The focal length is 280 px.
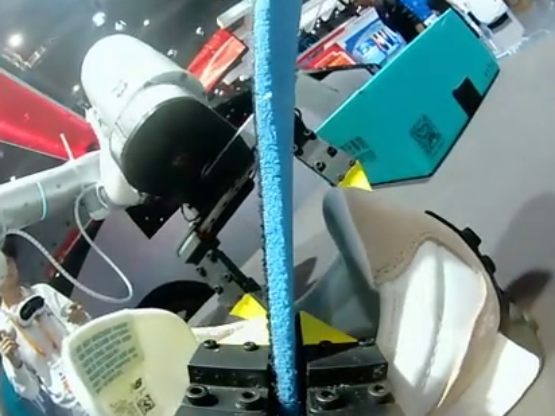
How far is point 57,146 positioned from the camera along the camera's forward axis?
5.00 metres

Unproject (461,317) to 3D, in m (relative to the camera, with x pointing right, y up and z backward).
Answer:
(0.066, -0.039, -0.082)

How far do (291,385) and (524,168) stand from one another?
0.804ft

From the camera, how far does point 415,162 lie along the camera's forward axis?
1.090 feet

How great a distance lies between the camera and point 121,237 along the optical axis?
2.45 metres

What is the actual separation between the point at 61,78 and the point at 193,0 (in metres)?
3.47

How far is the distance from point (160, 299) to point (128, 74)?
2645 mm

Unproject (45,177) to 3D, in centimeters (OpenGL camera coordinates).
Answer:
(-51.5, 7.0, -47.7)

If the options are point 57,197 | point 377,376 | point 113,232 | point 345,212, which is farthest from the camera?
point 113,232

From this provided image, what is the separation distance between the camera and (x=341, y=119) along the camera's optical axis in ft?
1.30

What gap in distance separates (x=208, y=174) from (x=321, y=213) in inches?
19.28

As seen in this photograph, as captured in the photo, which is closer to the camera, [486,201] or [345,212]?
[345,212]

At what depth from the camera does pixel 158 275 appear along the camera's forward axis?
8.107 ft

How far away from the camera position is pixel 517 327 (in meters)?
0.10

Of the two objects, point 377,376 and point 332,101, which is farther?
point 332,101

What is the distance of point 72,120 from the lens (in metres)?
5.00

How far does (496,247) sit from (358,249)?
13.2 cm

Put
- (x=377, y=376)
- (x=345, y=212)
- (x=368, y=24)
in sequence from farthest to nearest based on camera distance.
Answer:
1. (x=368, y=24)
2. (x=345, y=212)
3. (x=377, y=376)

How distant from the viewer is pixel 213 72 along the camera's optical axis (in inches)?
253.06

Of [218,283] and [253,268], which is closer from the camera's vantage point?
[218,283]

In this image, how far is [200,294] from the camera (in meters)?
2.53

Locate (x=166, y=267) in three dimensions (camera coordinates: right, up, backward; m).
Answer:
(-1.037, -0.547, -2.486)

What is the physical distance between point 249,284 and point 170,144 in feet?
0.34
